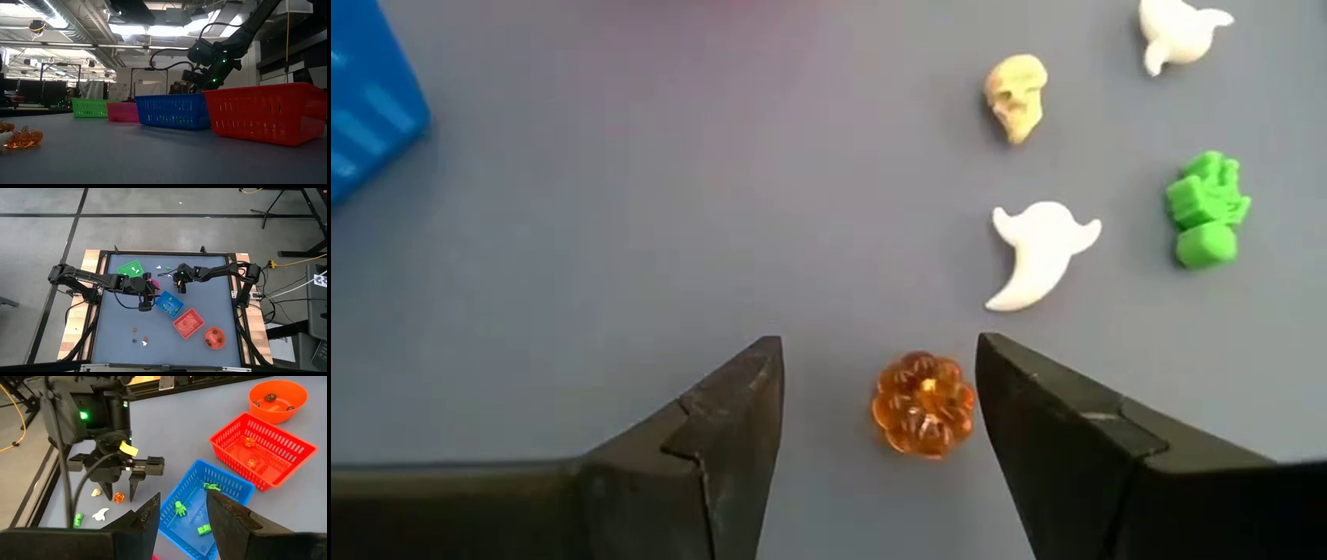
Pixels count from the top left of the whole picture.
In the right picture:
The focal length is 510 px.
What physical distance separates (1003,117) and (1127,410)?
94mm

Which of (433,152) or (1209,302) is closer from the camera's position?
(433,152)

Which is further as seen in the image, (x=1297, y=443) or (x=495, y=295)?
(x=1297, y=443)

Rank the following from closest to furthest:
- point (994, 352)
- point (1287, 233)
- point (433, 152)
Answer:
point (994, 352), point (433, 152), point (1287, 233)

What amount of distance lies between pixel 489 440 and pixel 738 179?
0.258 ft

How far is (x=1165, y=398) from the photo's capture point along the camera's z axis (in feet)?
0.441

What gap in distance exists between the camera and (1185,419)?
0.439ft

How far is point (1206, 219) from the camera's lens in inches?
5.57

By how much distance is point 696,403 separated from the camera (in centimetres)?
7.4

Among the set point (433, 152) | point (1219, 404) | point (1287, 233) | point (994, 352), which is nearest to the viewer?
point (994, 352)

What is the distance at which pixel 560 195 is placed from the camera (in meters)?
0.117

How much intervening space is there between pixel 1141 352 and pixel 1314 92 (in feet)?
0.415

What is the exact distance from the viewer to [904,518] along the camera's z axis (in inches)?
4.48

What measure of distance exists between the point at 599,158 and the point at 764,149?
0.040m

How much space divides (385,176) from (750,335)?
0.087m

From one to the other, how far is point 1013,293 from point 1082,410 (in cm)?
6.1

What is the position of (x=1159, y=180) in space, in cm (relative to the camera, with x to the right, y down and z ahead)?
(10.2, -3.0, 15.2)

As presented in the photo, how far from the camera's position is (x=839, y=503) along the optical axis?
0.112m

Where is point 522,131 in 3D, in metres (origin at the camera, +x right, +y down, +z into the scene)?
(-0.071, -0.035, 0.119)

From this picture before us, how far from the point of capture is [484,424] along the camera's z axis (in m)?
0.103

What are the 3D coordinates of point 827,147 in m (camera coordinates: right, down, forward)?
(0.001, -0.035, 0.134)

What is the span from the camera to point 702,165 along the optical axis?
0.412 ft

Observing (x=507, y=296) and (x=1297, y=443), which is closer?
(x=507, y=296)
